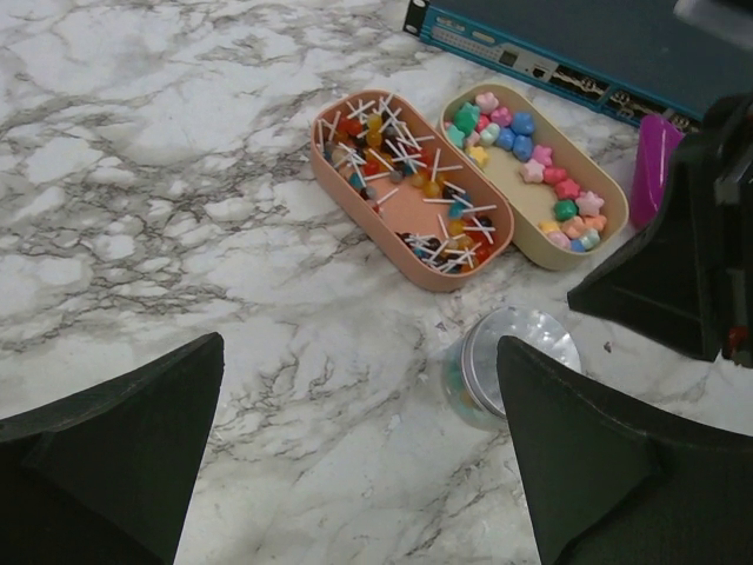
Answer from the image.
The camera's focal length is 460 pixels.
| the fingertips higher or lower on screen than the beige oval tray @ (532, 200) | lower |
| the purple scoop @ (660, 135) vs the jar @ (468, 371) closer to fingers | jar |
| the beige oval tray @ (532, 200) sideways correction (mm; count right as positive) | 153 |
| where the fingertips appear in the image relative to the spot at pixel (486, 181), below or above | below |
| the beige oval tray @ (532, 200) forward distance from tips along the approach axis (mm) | 268 |
